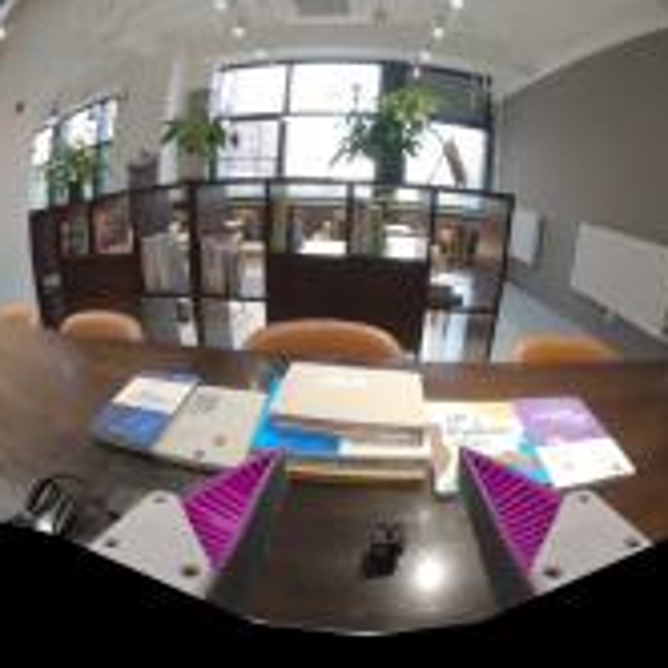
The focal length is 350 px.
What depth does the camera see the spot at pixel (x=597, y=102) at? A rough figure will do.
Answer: Somewhere near 224 centimetres.
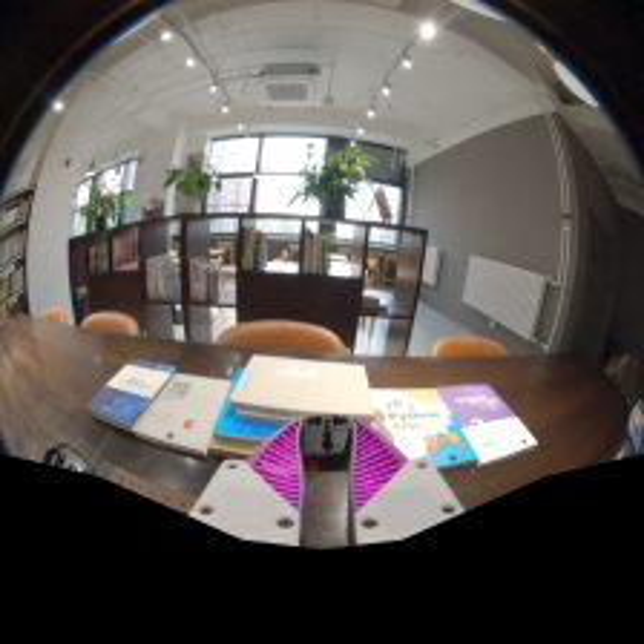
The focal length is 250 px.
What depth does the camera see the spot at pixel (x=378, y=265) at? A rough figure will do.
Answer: Somewhere near 461 centimetres.
